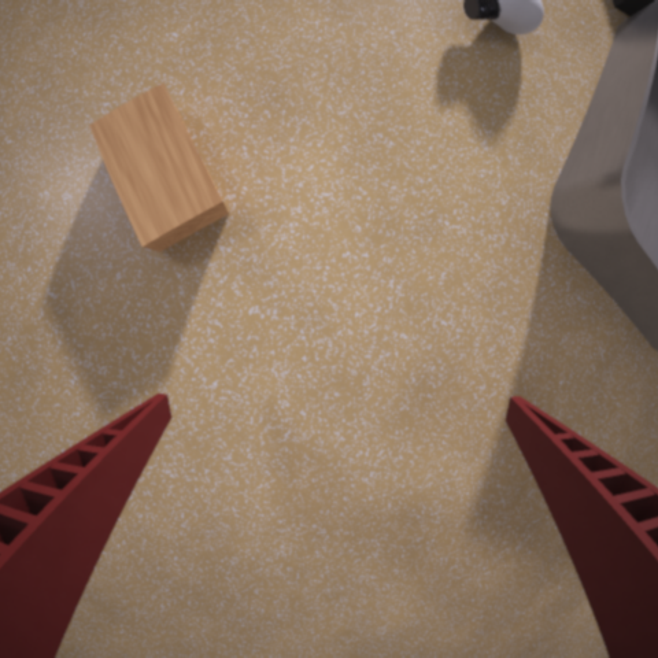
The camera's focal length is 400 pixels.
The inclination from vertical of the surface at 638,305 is 0°.
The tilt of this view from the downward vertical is 10°.
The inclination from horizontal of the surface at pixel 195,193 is 0°.
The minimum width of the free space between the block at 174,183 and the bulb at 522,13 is 0.15 metres.
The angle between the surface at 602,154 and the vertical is 0°.
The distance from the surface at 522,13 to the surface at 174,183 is 0.18 metres.
